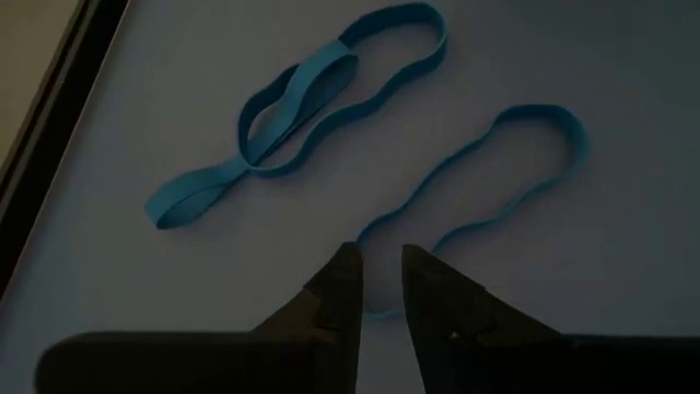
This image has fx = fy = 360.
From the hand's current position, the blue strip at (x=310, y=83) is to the left.
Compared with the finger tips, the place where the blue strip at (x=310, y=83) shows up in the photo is higher.
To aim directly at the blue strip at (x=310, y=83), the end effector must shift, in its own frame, up.
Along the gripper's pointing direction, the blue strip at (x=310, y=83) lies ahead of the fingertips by 12.0 centimetres.
